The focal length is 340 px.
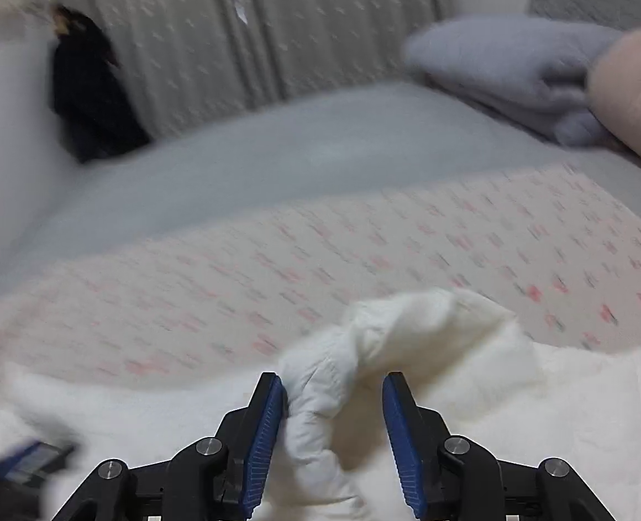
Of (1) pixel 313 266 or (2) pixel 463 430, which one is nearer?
(2) pixel 463 430

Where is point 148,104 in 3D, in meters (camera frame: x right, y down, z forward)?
(-1.134, -1.058, 1.886)

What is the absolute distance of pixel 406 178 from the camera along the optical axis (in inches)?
16.66

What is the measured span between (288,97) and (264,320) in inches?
80.13

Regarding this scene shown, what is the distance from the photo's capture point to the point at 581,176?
1.115 feet

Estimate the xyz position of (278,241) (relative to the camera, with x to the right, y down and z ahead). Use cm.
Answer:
(-4.3, -2.0, 34.5)

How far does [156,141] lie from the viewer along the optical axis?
2.036 meters

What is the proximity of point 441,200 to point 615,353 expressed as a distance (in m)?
0.244

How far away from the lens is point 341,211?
0.379 metres

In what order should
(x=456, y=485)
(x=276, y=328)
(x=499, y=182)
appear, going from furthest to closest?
1. (x=499, y=182)
2. (x=276, y=328)
3. (x=456, y=485)

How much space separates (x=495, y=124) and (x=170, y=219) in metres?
0.607

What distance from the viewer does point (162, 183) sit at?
0.690m

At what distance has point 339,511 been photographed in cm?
9.9

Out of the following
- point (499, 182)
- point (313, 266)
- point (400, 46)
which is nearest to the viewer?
point (313, 266)

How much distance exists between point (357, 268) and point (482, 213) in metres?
0.147

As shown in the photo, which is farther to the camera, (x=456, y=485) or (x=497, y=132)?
(x=497, y=132)

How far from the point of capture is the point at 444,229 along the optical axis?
1.011 ft

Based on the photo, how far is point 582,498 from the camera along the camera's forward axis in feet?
0.147

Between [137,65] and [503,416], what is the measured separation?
2465 mm

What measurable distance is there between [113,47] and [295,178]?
2.199 m

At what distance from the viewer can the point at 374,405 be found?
13.1cm

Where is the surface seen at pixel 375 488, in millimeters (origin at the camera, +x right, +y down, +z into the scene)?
(21, 87, 109)
